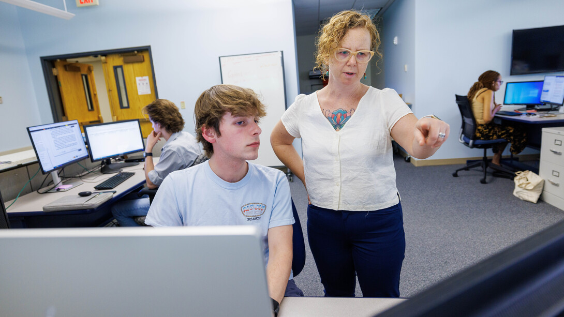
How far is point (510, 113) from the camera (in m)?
3.628
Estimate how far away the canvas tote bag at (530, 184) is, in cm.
291.0
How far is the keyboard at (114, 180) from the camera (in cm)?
218.7
